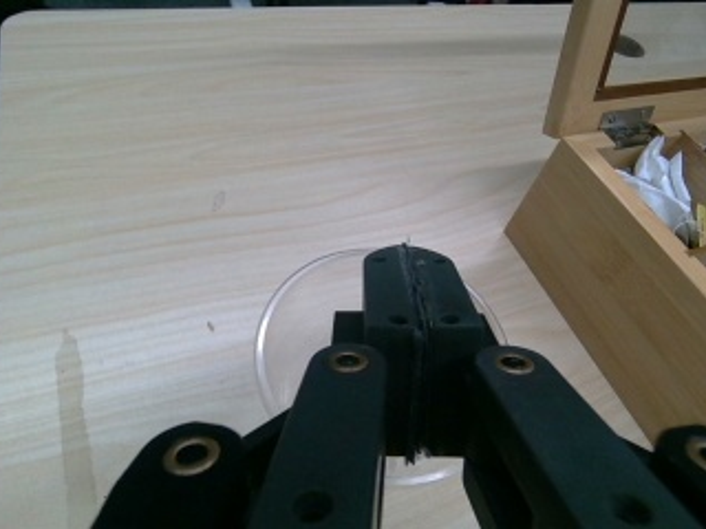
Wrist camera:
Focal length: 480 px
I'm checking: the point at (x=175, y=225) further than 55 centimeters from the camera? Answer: no
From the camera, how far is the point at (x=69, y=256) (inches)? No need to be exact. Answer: 9 inches
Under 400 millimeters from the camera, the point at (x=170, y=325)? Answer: yes
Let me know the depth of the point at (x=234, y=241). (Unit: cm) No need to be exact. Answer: 26 centimeters
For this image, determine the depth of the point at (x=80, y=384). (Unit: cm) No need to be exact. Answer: 20 centimeters
